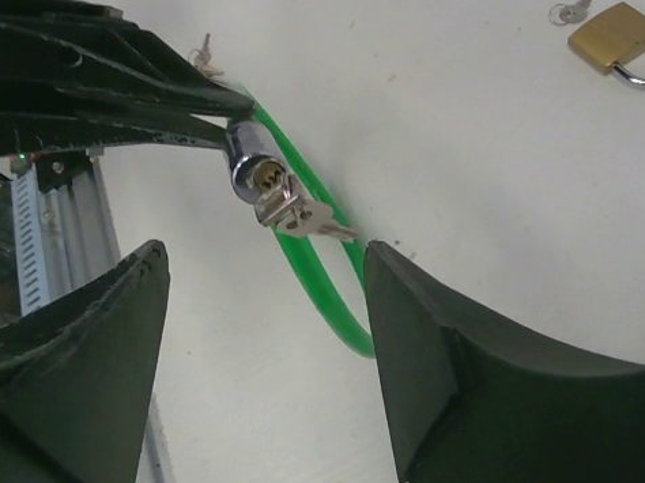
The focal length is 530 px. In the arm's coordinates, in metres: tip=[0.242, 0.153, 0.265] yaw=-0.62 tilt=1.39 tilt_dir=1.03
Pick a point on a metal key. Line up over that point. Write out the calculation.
Metal key: at (572, 14)
Going straight down, the gripper lands at: (424, 379)
Gap right in the image ≈ 0.152 m
Gap up in the image ≈ 0.268 m
Image right, in the arm's axes = (cos(yaw), sin(yaw)) = (cos(-0.62), sin(-0.62)) = (0.814, -0.581)
Image up, in the arm's axes = (-sin(yaw), cos(yaw)) = (0.581, 0.814)
Move = gap right × image right + gap up × image up = 0.152 × (0.814, -0.581) + 0.268 × (0.581, 0.814) = (0.279, 0.130) m
Target = tip + move = (0.242, 0.153) + (0.279, 0.130) = (0.521, 0.283) m
Length of the move = √(0.279² + 0.130²) = 0.308 m
Already lined up (within 0.02 m)? 0.308 ≥ 0.02, so no
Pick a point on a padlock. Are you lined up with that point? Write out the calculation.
Padlock: at (619, 34)
Going straight down, the gripper lands at: (424, 379)
Gap right in the image ≈ 0.173 m
Gap up in the image ≈ 0.226 m
Image right, in the arm's axes = (cos(yaw), sin(yaw)) = (cos(-0.62), sin(-0.62)) = (0.814, -0.581)
Image up, in the arm's axes = (-sin(yaw), cos(yaw)) = (0.581, 0.814)
Move = gap right × image right + gap up × image up = 0.173 × (0.814, -0.581) + 0.226 × (0.581, 0.814) = (0.272, 0.083) m
Target = tip + move = (0.242, 0.153) + (0.272, 0.083) = (0.514, 0.236) m
Length of the move = √(0.272² + 0.083²) = 0.284 m
Lined up (within 0.02 m)? 0.284 ≥ 0.02, so no
